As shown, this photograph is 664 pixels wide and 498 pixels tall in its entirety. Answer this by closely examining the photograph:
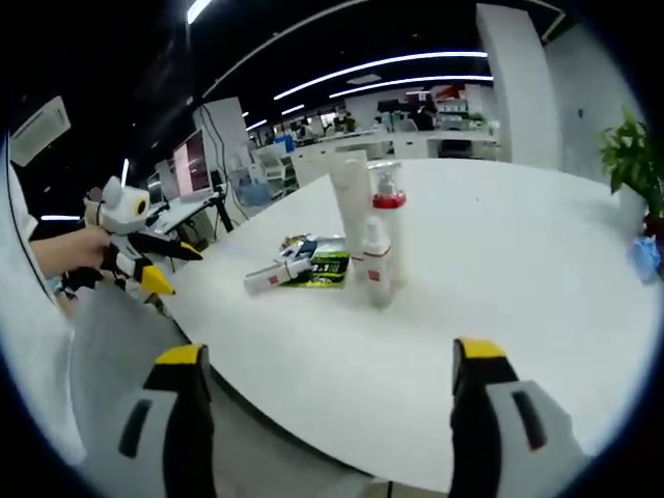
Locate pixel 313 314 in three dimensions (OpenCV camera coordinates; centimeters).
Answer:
(-2.2, 9.2, 28.9)

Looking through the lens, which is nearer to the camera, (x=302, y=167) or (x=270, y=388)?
(x=270, y=388)

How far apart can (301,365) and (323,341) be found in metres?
0.041

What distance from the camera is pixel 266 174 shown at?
3.533 metres

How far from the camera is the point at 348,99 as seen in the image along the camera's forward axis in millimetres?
4853

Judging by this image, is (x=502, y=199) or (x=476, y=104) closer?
(x=502, y=199)

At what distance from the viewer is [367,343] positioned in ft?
0.751

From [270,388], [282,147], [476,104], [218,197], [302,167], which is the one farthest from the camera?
[476,104]

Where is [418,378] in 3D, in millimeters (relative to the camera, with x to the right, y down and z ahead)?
(87, 129, 174)

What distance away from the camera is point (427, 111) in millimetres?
2701

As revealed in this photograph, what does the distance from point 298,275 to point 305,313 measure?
93 millimetres

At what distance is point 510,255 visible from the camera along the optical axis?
271 mm

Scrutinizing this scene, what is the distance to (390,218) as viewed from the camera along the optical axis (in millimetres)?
247

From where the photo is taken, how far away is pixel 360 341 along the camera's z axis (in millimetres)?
234

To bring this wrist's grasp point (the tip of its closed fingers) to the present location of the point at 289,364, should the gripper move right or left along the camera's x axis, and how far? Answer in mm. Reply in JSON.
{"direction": "left", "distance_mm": 58}

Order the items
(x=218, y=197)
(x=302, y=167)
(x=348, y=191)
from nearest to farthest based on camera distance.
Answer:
(x=348, y=191), (x=218, y=197), (x=302, y=167)

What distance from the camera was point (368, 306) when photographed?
10.95 inches

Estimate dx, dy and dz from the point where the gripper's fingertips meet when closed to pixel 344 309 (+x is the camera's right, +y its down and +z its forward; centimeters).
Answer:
(0.8, 2.8, 15.6)

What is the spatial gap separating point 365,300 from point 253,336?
165mm

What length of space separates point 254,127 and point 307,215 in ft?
18.477

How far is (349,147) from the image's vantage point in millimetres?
2848

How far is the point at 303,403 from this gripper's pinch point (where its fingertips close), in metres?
0.121

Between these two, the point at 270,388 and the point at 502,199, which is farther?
the point at 502,199

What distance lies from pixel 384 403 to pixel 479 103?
630.2 centimetres

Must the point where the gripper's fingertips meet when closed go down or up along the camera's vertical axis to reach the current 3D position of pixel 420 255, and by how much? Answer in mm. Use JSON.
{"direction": "up", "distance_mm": 42}

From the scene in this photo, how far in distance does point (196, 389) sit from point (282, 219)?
2.017 feet

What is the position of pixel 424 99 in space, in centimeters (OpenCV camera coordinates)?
(206.6, -324.7, 360.2)
